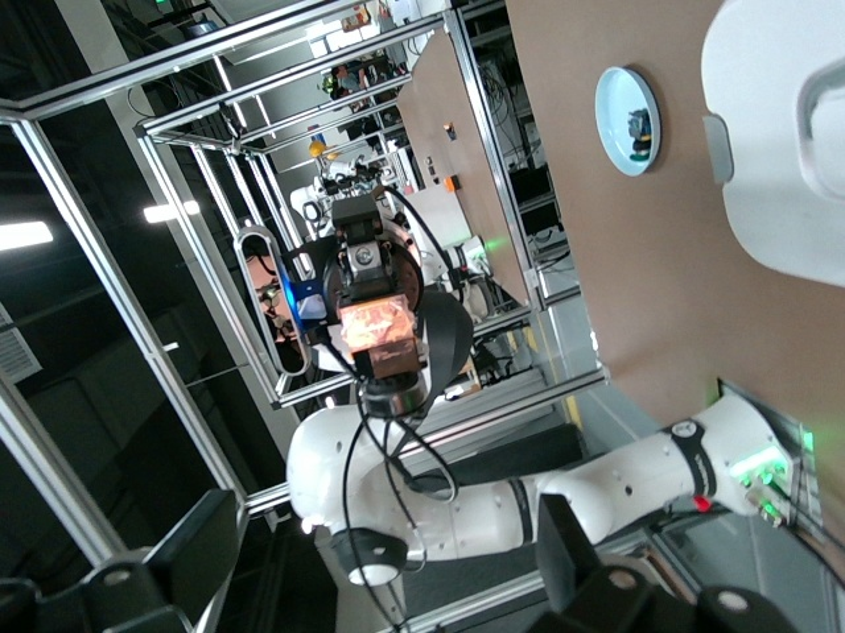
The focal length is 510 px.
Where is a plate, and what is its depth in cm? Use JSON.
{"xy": [626, 106], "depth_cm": 85.3}
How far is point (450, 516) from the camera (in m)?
0.779
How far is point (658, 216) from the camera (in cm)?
91.5
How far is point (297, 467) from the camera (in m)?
0.682
